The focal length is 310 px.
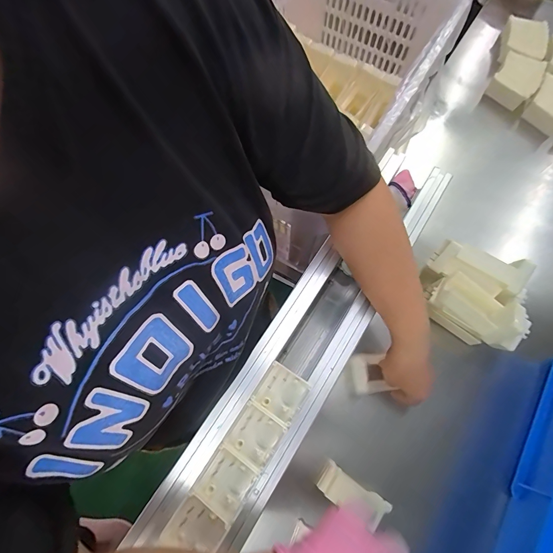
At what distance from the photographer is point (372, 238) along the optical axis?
1.153 ft

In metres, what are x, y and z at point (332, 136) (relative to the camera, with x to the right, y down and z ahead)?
(0.046, -0.115, 0.256)

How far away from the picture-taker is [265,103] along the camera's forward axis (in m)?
0.21

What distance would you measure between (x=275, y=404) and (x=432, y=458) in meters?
0.41

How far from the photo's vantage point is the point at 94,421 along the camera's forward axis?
7.71 inches

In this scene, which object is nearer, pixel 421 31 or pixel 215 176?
pixel 215 176

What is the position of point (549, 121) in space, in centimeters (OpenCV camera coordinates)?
(54.9, -31.0, 62.6)

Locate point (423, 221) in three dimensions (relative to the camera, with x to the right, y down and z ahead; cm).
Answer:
(20.5, -7.7, 43.7)

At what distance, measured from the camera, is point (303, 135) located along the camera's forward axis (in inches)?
9.42

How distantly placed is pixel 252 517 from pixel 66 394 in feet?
0.77

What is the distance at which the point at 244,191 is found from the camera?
0.755 ft

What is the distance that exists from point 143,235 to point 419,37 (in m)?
0.79

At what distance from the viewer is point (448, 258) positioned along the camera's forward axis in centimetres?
47.9

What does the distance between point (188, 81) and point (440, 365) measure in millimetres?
612

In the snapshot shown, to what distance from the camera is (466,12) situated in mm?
614

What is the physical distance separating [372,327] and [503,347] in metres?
0.23

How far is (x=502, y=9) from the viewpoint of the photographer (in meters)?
0.84

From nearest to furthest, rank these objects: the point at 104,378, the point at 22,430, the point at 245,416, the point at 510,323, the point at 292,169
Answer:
the point at 22,430 → the point at 104,378 → the point at 292,169 → the point at 245,416 → the point at 510,323

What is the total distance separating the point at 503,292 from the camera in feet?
1.49

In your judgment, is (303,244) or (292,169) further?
(303,244)

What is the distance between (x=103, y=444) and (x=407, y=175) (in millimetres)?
556

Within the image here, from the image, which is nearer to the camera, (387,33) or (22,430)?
(22,430)

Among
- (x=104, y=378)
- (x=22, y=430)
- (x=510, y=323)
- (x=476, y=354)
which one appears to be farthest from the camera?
(x=476, y=354)
